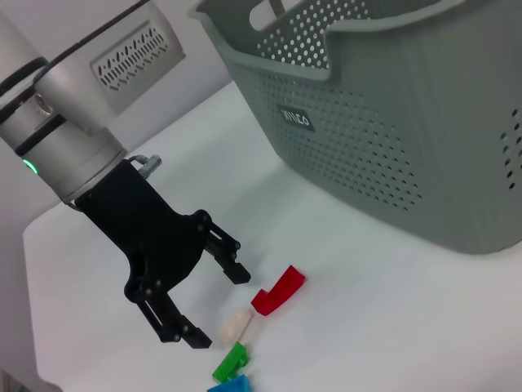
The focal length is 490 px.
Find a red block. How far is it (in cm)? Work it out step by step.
Location: (279, 289)
Endpoints: (256, 310), (300, 273)
Apparent size = √((300 - 256)² + (310 - 273)²) = 57 px
Actual size ≈ 4.9 cm
Distance = focal length · actual size / apparent size = 490 · 4.9 / 57 = 42.1 cm
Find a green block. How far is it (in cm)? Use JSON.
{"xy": [231, 362], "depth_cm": 38.1}
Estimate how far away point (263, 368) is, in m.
0.381
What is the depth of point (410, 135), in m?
0.315
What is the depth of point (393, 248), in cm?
41.1
